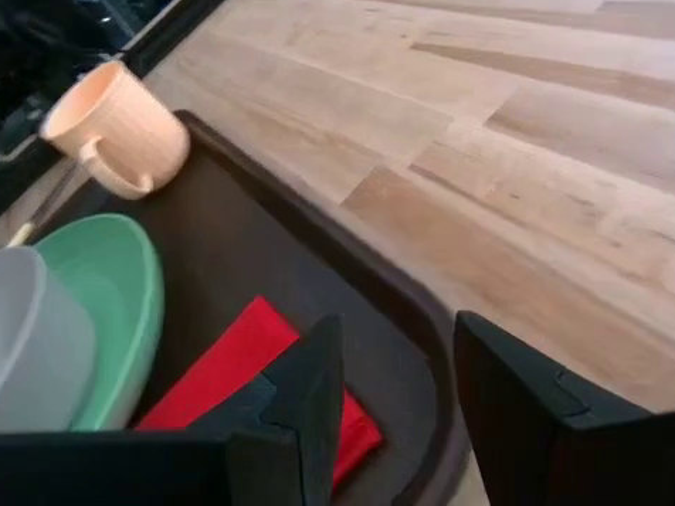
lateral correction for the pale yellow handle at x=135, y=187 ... Left
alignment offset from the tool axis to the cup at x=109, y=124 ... 201 millimetres to the left, then 24 millimetres up
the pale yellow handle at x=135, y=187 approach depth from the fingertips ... 279 millimetres
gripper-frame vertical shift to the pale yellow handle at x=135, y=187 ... 28 millimetres down
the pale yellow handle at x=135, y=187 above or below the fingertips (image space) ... Above
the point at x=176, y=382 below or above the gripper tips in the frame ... Below
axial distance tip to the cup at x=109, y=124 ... 272 millimetres
